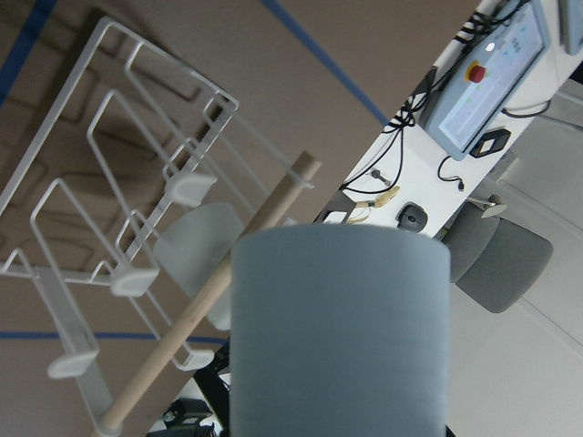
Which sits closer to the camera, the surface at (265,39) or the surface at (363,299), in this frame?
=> Pretty sure it's the surface at (363,299).
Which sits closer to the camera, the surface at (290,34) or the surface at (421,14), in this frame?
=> Pretty sure it's the surface at (290,34).
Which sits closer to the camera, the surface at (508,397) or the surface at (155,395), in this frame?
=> Pretty sure it's the surface at (155,395).
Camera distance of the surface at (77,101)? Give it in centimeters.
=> The camera is 31.4 cm from the surface at (77,101).
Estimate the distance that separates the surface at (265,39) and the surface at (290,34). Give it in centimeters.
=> About 2.7 cm apart.
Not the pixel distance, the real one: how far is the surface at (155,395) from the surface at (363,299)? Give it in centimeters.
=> About 61.9 cm apart.
